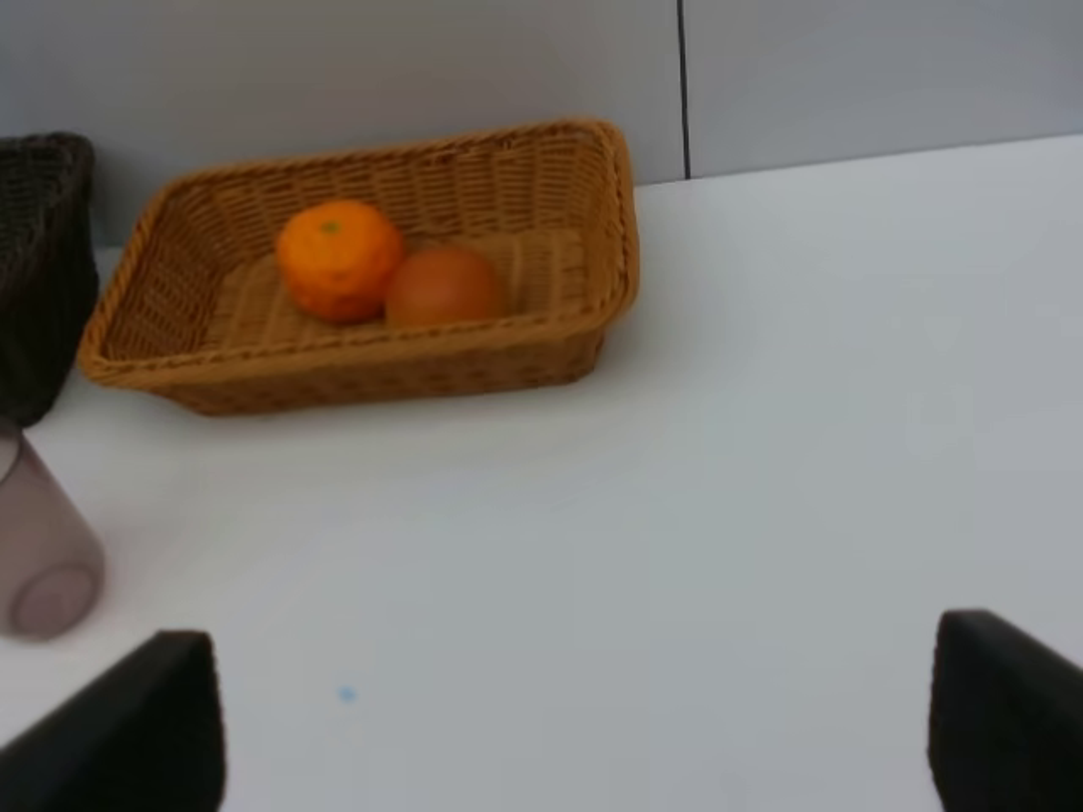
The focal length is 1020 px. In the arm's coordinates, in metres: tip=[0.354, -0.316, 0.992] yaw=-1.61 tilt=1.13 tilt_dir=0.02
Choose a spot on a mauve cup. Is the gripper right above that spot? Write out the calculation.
Mauve cup: at (51, 554)
Spot straight below the gripper: below the picture
Gap right in the picture ~ -0.254 m
Gap up in the picture ~ 0.206 m
Picture right, in the arm's axes = (cos(yaw), sin(yaw)) = (cos(-1.61), sin(-1.61)) = (-0.039, -0.999)
Picture up, in the arm's axes = (-sin(yaw), cos(yaw)) = (0.999, -0.039)
Move = gap right * picture right + gap up * picture up = -0.254 * (-0.039, -0.999) + 0.206 * (0.999, -0.039) = (0.216, 0.246) m
New position = tip + move = (0.354, -0.316) + (0.216, 0.246) = (0.570, -0.070) m
Length of the move = sqrt(0.216**2 + 0.246**2) = 0.327 m
Lined up (within 0.02 m)? 0.327 >= 0.02, so no
